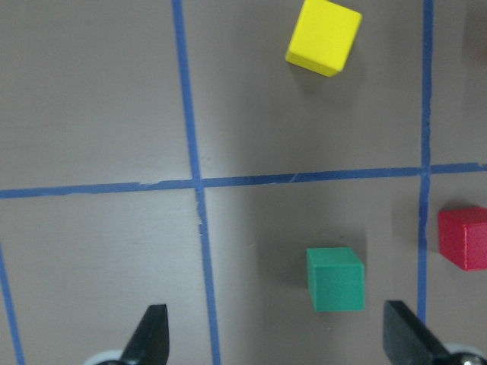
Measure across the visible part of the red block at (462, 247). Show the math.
True size ≈ 6.3 cm
Endpoints: (462, 209), (462, 269)
Size in pixels = 269 − 209 = 60 px
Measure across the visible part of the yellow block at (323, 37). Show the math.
True size ≈ 5.1 cm
Endpoints: (295, 27), (350, 47)
Size in pixels = √((350 − 295)² + (47 − 27)²) = 59 px
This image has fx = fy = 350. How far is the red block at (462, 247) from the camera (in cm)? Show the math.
Distance = focal length × true size ÷ size in pixels = 350 × 6.3 ÷ 60 = 36.8 cm
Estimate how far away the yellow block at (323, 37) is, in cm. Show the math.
Distance = focal length × true size ÷ size in pixels = 350 × 5.1 ÷ 59 = 30.3 cm
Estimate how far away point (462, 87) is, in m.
0.356
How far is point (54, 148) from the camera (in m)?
0.380
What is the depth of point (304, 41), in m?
0.303
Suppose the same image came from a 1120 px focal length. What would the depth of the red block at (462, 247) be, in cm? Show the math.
Distance = focal length × true size ÷ size in pixels = 1120 × 6.3 ÷ 60 = 117.6 cm
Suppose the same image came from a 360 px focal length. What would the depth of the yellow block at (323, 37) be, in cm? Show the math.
Distance = focal length × true size ÷ size in pixels = 360 × 5.1 ÷ 59 = 31.1 cm
